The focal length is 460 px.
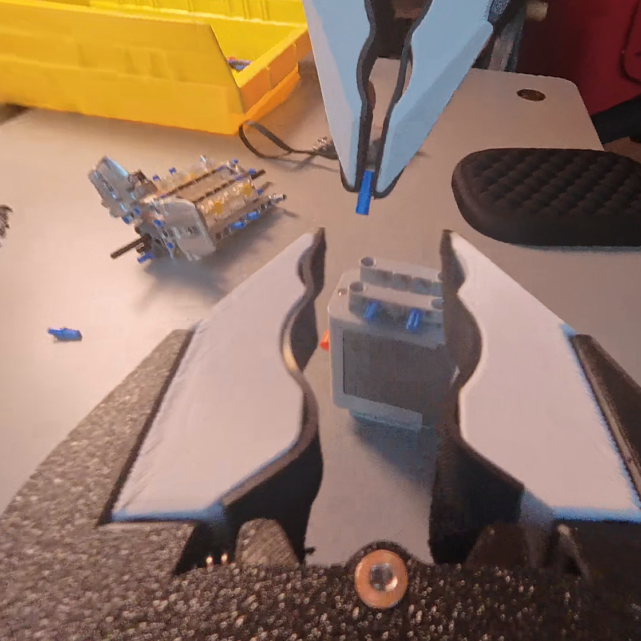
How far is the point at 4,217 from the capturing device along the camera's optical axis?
0.368m

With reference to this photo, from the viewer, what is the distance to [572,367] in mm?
81

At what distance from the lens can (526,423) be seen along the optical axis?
2.85 inches

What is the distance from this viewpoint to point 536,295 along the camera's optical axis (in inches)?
11.43

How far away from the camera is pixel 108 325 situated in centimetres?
29.3

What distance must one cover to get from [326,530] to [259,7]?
0.564 m

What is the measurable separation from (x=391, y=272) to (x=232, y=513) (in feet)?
0.427

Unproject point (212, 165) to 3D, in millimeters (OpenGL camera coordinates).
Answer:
(-76, 117, -351)

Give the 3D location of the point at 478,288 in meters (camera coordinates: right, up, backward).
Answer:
(0.038, 0.008, -0.104)

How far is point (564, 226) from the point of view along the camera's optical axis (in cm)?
31.4

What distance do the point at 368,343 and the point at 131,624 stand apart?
0.453 feet

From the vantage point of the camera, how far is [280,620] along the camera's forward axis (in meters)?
0.052

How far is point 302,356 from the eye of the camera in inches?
4.17

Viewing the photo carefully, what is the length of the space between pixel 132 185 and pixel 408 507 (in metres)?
0.241

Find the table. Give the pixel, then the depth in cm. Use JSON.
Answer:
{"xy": [19, 420], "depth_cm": 25.2}

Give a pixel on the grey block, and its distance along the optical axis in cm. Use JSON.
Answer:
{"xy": [390, 343], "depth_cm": 18.0}
